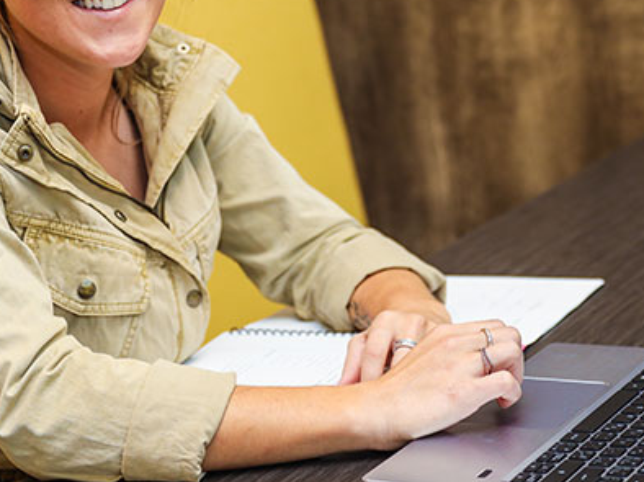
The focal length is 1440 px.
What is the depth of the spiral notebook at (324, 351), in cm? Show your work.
Edge pixels: (189, 364), (605, 282)
Physical size ≈ 37.0 cm
Size in the image = √((605 − 189)² + (364 − 282)²) = 424 px
Depth = focal length × physical size / size in the image = 1440 × 37.0 / 424 = 125.7 cm
